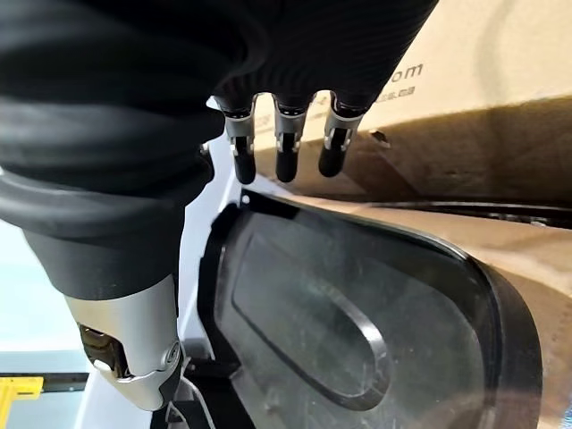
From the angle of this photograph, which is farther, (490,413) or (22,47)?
(490,413)

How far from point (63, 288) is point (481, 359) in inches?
4.72

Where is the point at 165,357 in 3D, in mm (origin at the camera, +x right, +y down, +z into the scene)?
(-32, 39, 85)

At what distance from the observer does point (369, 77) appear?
8.1cm

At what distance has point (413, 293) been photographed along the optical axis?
121 millimetres

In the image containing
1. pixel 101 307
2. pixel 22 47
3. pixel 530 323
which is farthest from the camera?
pixel 530 323

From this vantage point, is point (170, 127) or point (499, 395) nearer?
point (170, 127)

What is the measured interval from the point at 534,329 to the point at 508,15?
112 mm

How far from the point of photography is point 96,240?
0.178 ft

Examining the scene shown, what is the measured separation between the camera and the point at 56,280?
6.1 cm

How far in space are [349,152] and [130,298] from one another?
0.511 feet

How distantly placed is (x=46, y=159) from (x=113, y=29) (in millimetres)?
22

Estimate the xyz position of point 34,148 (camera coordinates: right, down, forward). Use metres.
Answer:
(-0.036, -0.012, 0.043)

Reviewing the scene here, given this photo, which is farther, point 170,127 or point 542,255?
point 542,255

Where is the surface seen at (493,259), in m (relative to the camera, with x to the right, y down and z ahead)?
(0.087, 0.012, 0.112)

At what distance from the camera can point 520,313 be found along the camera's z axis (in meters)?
0.089

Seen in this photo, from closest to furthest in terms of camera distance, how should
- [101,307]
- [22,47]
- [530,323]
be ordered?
[22,47] → [101,307] → [530,323]

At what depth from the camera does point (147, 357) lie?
81mm

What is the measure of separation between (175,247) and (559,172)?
0.144 meters

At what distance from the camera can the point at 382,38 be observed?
0.066 meters

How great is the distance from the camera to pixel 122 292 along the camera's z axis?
6.5cm

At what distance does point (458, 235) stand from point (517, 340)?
0.172 feet

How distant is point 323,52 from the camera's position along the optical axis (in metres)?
0.069
